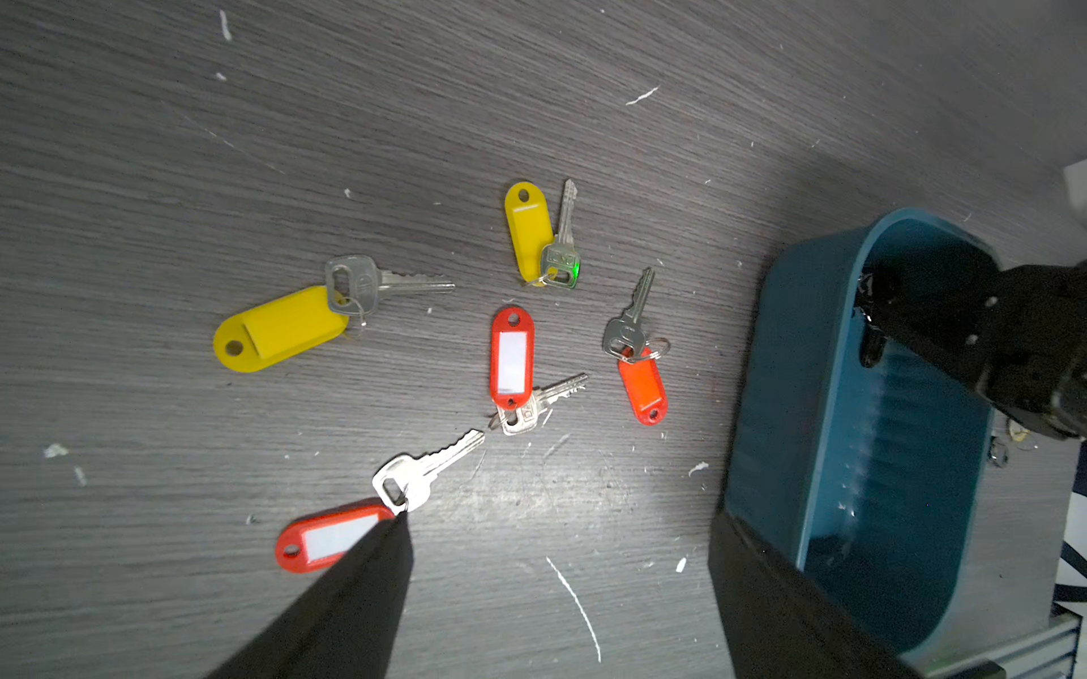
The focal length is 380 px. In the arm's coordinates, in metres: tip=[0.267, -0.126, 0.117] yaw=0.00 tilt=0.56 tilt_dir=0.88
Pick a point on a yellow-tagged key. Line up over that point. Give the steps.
Yellow-tagged key: pixel (281, 329)
Where the gripper would land: (473, 425)
Gap right in the image: about -0.079 m
Gap up in the image: about 0.047 m
Image right, in the arm's axes = (cos(yaw), sin(yaw)) = (cos(0.00), sin(0.00)) = (1.000, 0.000)
Image up, in the arm's axes = (-sin(yaw), cos(yaw)) = (0.000, 1.000)
Move = gap right * image right + gap up * image up = -0.079 * (1.000, 0.000) + 0.047 * (0.000, 1.000) = (-0.079, 0.047) m
Target = tip + move = (0.267, -0.126) + (-0.079, 0.047) = (0.188, -0.079) m
Distance to move = sqrt((-0.079)^2 + 0.047^2) = 0.092 m
Lined up to begin with (within 0.02 m)? 0.092 >= 0.02, so no
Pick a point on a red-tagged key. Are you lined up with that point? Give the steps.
Red-tagged key: pixel (515, 329)
Where the gripper would land: (473, 425)
Gap right in the image: about 0.021 m
Gap up in the image: about 0.045 m
Image right, in the arm's axes = (cos(yaw), sin(yaw)) = (cos(0.00), sin(0.00)) = (1.000, 0.000)
Image up, in the arm's axes = (-sin(yaw), cos(yaw)) = (0.000, 1.000)
Move = gap right * image right + gap up * image up = 0.021 * (1.000, 0.000) + 0.045 * (0.000, 1.000) = (0.021, 0.045) m
Target = tip + move = (0.267, -0.126) + (0.021, 0.045) = (0.288, -0.081) m
Distance to move = sqrt(0.021^2 + 0.045^2) = 0.050 m
Lined up (within 0.02 m)? 0.050 >= 0.02, so no
